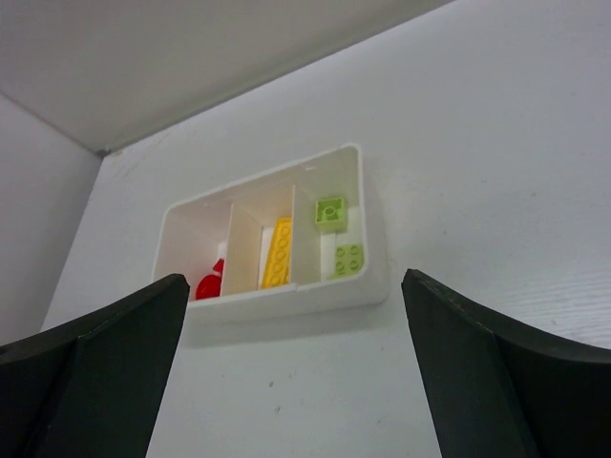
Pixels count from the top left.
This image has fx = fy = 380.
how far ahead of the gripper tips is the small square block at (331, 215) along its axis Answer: 20.6 cm
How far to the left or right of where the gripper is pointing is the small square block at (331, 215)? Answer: right: 3.4 cm
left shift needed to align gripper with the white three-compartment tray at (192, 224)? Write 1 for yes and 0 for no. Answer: 1
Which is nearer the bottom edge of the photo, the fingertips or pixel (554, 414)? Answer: pixel (554, 414)
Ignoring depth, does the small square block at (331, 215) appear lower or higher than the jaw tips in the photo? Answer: higher
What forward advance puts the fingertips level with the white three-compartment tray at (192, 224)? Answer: 24.3 cm
